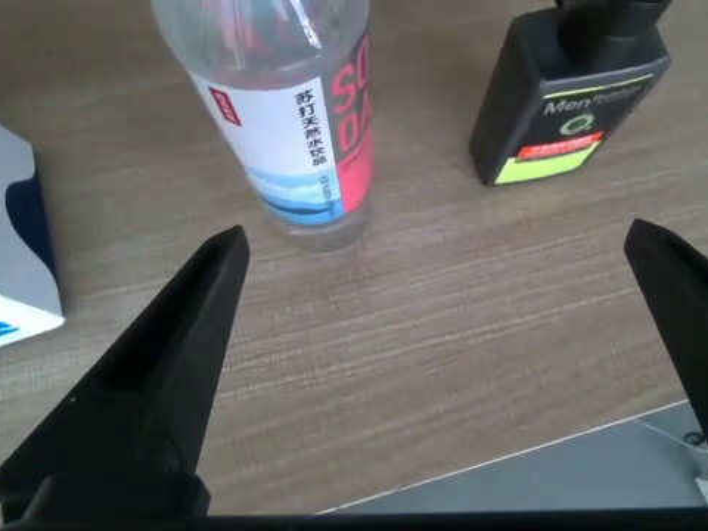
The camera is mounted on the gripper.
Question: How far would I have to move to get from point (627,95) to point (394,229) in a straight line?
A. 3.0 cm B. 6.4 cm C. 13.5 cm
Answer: C

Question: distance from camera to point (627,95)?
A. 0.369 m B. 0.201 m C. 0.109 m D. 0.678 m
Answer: B

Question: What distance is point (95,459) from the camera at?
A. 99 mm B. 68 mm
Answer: B

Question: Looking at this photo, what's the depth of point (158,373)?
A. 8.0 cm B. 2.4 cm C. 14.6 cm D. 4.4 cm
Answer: A

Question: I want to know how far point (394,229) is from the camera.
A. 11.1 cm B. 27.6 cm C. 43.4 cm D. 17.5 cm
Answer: B

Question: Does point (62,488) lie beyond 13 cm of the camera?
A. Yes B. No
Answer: B

